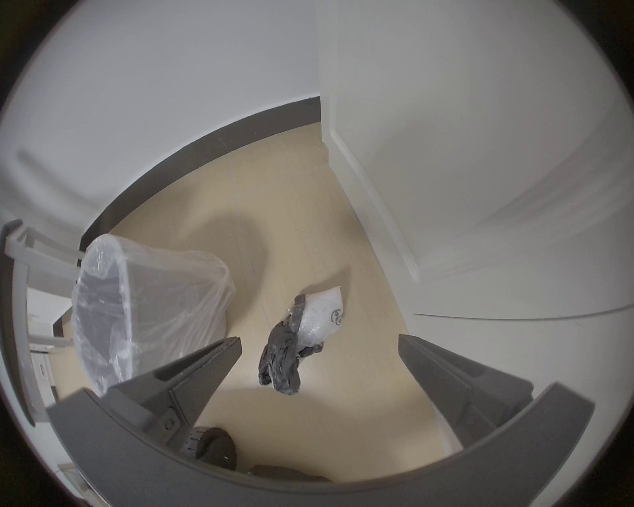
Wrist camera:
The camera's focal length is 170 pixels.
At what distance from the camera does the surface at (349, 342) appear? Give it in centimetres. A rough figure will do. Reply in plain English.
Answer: The z-distance from the camera to the surface at (349, 342) is 32 centimetres.
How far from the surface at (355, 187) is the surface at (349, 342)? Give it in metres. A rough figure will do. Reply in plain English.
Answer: The distance separating the surface at (349, 342) and the surface at (355, 187) is roughly 0.30 metres.
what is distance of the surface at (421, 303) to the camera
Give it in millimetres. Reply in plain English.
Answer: Seen from the camera, the surface at (421, 303) lies at a depth of 205 millimetres.
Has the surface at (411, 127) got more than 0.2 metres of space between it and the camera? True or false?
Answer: False.
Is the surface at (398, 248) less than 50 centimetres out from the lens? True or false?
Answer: True.
